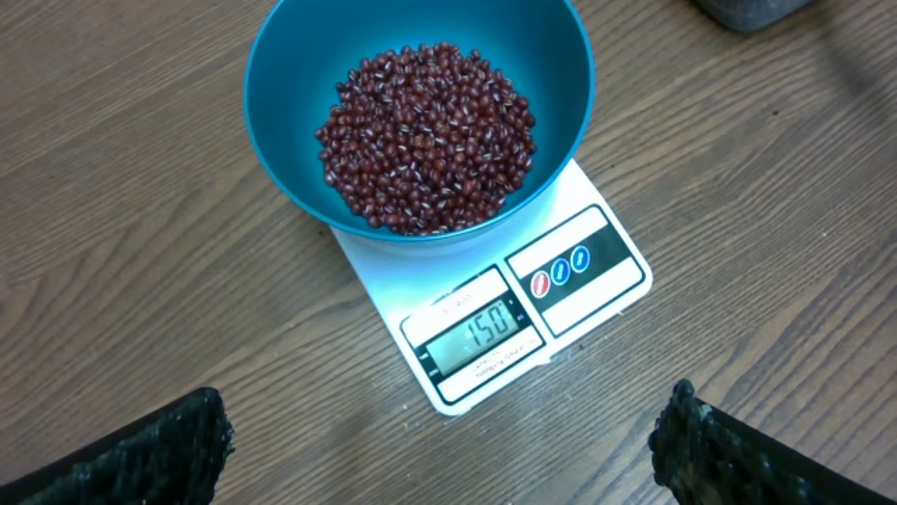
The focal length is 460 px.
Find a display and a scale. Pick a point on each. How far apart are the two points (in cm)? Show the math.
Display: at (478, 334), depth ≈ 26.5 cm
Scale: at (487, 300), depth ≈ 26.8 cm
Difference in the image plane ≈ 2.0 cm
Depth difference = 26.8 - 26.5 = 0.3 cm
Straight-line distance = sqrt(difference in the image plane^2 + depth difference^2) = sqrt(2.0^2 + 0.3^2) = 2.0 cm
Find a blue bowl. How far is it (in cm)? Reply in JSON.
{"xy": [318, 34], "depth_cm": 25.3}
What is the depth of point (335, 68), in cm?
27.2
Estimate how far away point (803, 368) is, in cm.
26.8
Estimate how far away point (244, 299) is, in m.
0.29
